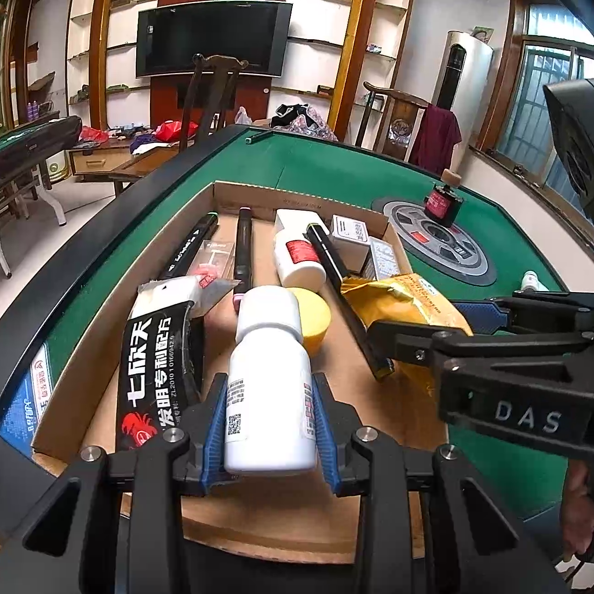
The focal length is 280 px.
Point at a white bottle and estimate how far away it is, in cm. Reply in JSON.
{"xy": [269, 411], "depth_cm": 8.7}
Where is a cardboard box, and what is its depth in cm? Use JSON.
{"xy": [289, 518], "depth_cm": 11.2}
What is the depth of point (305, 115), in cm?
151.1
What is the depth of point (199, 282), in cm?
14.6
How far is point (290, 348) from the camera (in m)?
0.106
